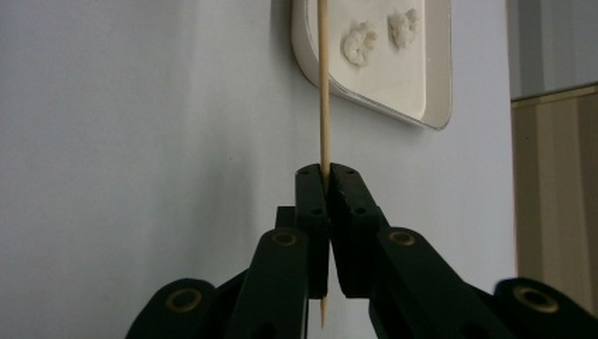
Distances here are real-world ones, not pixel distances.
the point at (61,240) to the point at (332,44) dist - 5.8 inches
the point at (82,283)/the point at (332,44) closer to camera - the point at (82,283)
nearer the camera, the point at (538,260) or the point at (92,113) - the point at (92,113)
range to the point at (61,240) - 3.4 inches
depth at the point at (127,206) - 3.8 inches
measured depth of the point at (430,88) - 9.3 inches
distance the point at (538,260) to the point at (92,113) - 58.6 inches
